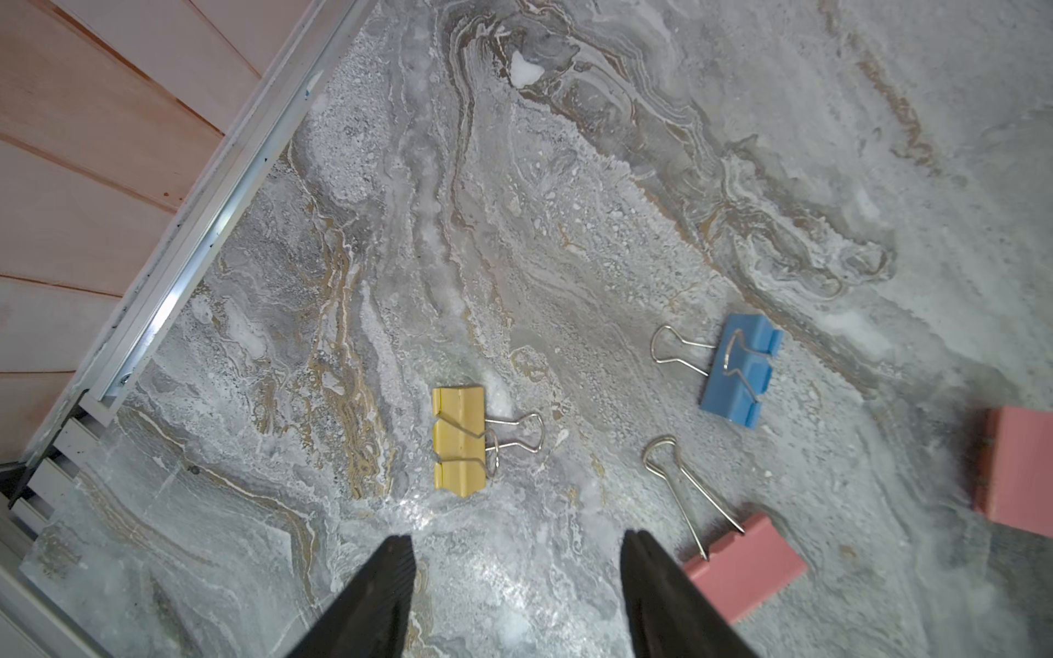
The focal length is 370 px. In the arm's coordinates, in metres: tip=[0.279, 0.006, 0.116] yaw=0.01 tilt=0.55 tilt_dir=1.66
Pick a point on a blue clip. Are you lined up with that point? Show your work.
Blue clip: pixel (741, 376)
Where the gripper would land: (526, 451)
Error right in the image ~ 0.104 m
Error up in the image ~ 0.038 m
Image right, in the arm's axes = (cos(yaw), sin(yaw)) = (cos(0.01), sin(0.01)) = (1.000, 0.010)
Image up, in the arm's axes = (-sin(yaw), cos(yaw)) = (-0.010, 1.000)
Move = error right * image right + error up * image up = 0.104 * (1.000, 0.010) + 0.038 * (-0.010, 1.000) = (0.104, 0.039) m
Goal = tip + move = (0.279, 0.006) + (0.104, 0.039) = (0.383, 0.045) m
Length of the move = sqrt(0.104**2 + 0.039**2) = 0.111 m
Lined up (within 0.02 m)? 0.111 >= 0.02, so no
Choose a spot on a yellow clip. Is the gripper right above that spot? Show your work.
Yellow clip: pixel (458, 439)
Where the gripper would land: (526, 451)
Error right in the image ~ -0.034 m
Error up in the image ~ 0.008 m
Image right, in the arm's axes = (cos(yaw), sin(yaw)) = (cos(0.01), sin(0.01)) = (1.000, 0.010)
Image up, in the arm's axes = (-sin(yaw), cos(yaw)) = (-0.010, 1.000)
Move = error right * image right + error up * image up = -0.034 * (1.000, 0.010) + 0.008 * (-0.010, 1.000) = (-0.034, 0.008) m
Goal = tip + move = (0.279, 0.006) + (-0.034, 0.008) = (0.245, 0.014) m
Length of the move = sqrt((-0.034)**2 + 0.008**2) = 0.035 m
Lined up (within 0.02 m)? 0.035 >= 0.02, so no
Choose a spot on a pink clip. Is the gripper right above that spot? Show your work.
Pink clip: pixel (746, 563)
Where the gripper would land: (526, 451)
Error right in the image ~ 0.106 m
Error up in the image ~ -0.046 m
Image right, in the arm's axes = (cos(yaw), sin(yaw)) = (cos(0.01), sin(0.01)) = (1.000, 0.010)
Image up, in the arm's axes = (-sin(yaw), cos(yaw)) = (-0.010, 1.000)
Move = error right * image right + error up * image up = 0.106 * (1.000, 0.010) + (-0.046) * (-0.010, 1.000) = (0.106, -0.045) m
Goal = tip + move = (0.279, 0.006) + (0.106, -0.045) = (0.385, -0.039) m
Length of the move = sqrt(0.106**2 + (-0.045)**2) = 0.115 m
Lined up (within 0.02 m)? 0.115 >= 0.02, so no
